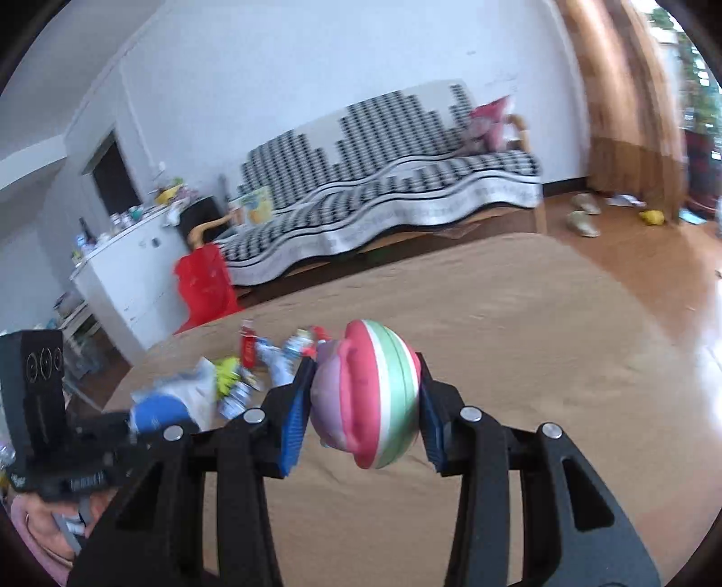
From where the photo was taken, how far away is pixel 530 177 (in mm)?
879

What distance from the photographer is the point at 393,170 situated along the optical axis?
1369mm

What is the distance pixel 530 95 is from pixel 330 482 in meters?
2.141

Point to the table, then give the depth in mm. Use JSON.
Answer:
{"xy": [497, 361], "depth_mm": 273}

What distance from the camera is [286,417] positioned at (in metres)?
0.077

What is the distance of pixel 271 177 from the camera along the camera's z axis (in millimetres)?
1508

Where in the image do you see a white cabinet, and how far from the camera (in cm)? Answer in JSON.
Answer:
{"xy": [131, 280], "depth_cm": 117.5}

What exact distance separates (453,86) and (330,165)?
0.882 metres

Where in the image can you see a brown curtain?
(632, 99)

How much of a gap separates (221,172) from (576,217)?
7.610 ft

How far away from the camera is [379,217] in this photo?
1.030 metres

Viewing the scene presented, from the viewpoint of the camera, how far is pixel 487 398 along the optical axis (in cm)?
24.2

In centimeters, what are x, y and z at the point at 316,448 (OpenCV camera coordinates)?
(-4.9, 16.2, 26.1)

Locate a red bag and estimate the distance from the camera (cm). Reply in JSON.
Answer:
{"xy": [203, 284], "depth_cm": 116.5}

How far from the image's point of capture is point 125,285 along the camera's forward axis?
1126 millimetres

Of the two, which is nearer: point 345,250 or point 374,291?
point 374,291

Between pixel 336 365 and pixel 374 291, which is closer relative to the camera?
pixel 336 365

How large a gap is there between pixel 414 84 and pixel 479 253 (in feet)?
4.837

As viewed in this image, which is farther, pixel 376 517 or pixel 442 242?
pixel 442 242

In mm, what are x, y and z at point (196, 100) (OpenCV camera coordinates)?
(-1207, -1419, 1348)

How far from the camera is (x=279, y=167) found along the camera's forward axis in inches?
58.61
